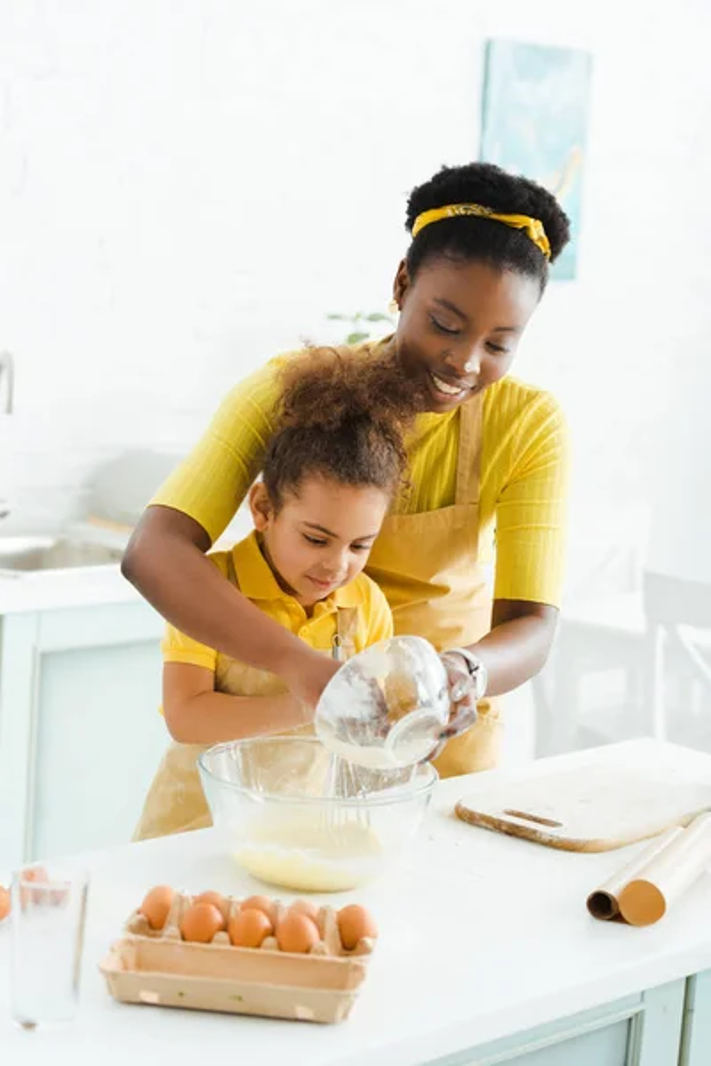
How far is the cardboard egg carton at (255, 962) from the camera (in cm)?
118.4
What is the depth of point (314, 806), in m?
1.449
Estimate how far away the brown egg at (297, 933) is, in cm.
120.2
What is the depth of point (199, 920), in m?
1.212
